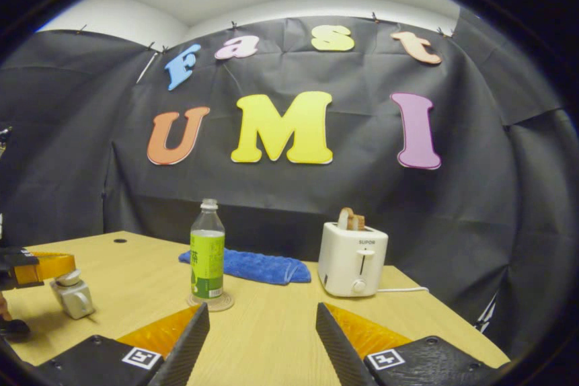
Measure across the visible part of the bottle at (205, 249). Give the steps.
True size ≈ 5.9 cm
Endpoints: (190, 249), (223, 249)
Size in pixels = 223 − 190 = 33 px
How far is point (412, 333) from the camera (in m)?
0.249
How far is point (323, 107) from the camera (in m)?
0.642
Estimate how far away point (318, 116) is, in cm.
64.8
